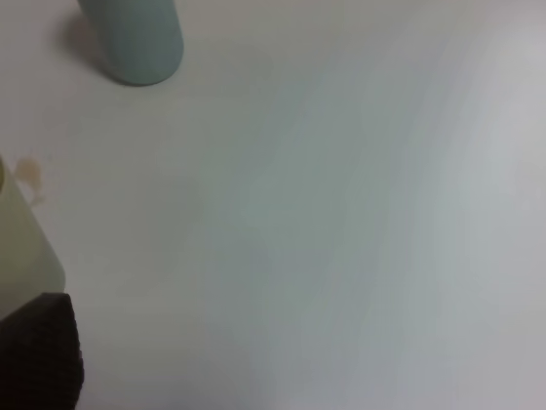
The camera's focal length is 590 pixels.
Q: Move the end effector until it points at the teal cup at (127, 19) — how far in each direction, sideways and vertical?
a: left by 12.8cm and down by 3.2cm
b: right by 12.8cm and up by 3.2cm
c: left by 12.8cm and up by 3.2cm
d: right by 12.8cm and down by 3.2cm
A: c
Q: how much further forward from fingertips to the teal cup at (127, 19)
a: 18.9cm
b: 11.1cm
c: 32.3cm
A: c
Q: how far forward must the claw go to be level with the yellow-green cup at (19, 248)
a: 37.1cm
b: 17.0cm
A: b
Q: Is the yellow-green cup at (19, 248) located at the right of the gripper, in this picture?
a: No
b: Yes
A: a
